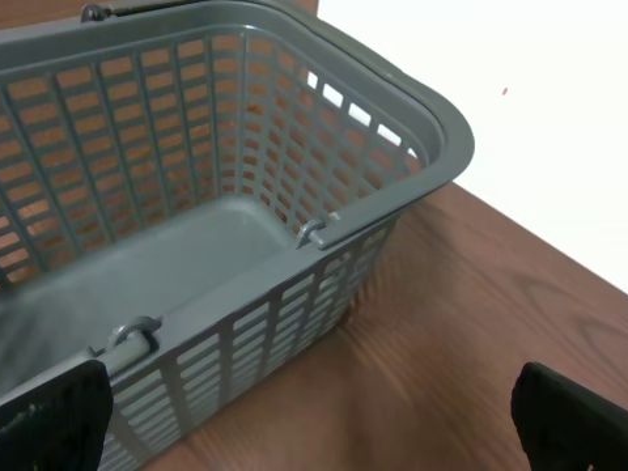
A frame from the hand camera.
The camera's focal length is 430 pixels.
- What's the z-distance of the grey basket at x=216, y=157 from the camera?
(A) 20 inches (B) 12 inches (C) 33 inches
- A
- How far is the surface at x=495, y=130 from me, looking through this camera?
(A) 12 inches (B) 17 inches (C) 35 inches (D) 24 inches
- D
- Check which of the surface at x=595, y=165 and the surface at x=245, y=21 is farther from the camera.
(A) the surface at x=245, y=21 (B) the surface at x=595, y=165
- B
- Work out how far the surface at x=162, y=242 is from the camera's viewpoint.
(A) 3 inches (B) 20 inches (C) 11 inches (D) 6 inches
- B
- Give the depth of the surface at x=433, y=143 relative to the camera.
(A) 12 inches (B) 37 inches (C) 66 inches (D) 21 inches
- A
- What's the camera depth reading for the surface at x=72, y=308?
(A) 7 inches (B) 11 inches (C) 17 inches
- C
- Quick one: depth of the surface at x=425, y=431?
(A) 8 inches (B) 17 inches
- B
